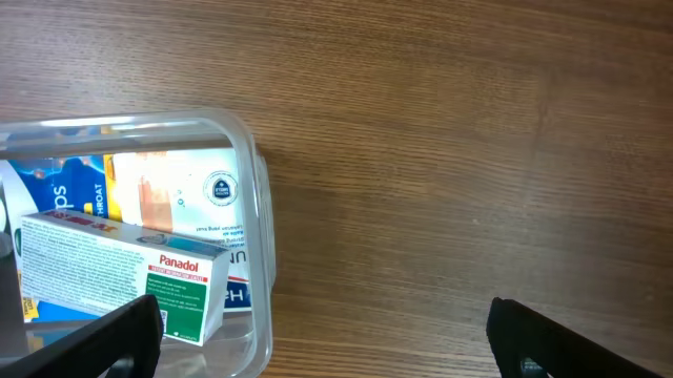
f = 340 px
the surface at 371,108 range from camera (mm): 252
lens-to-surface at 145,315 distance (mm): 86
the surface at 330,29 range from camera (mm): 247
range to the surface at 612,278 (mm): 264
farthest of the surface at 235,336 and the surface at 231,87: surface at 231,87
